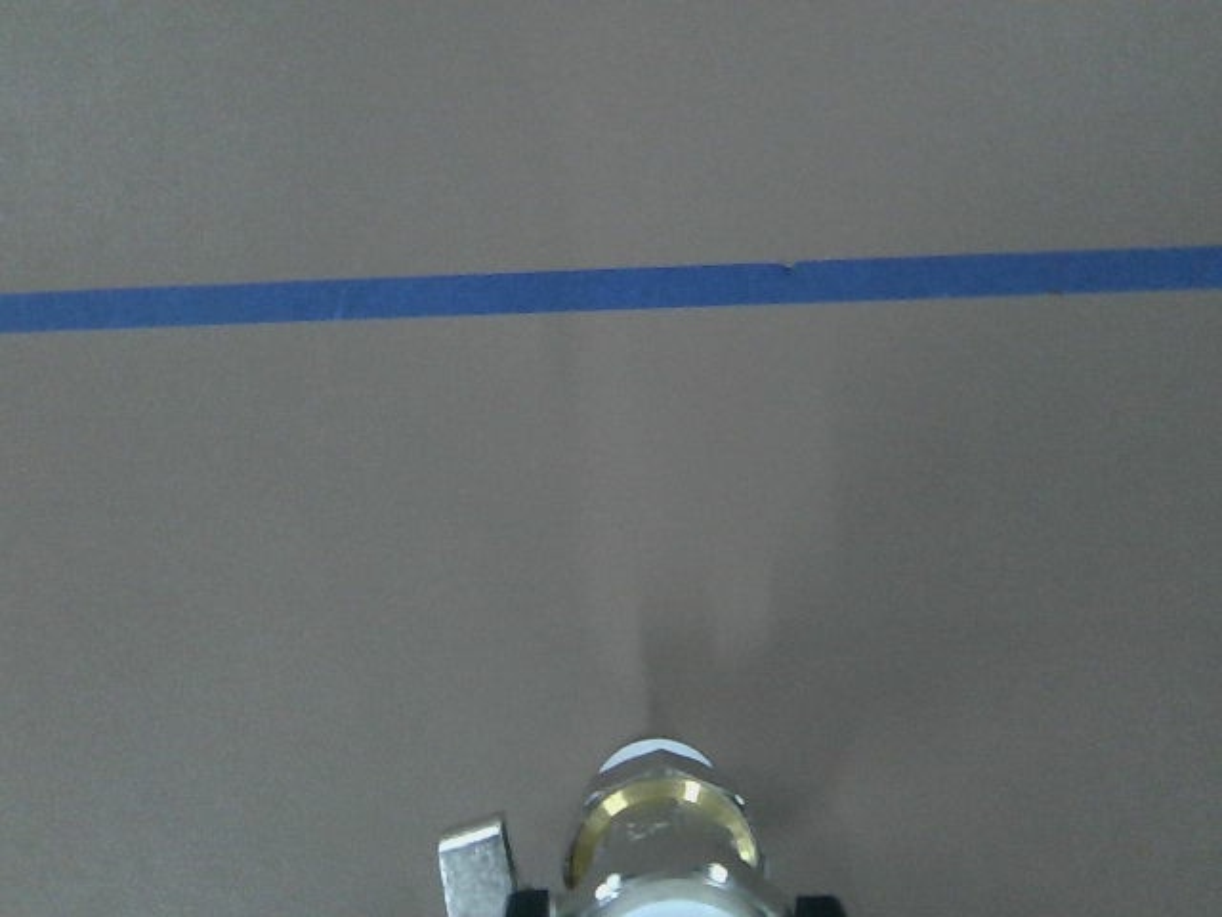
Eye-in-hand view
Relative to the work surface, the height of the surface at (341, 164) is 0.0 in.
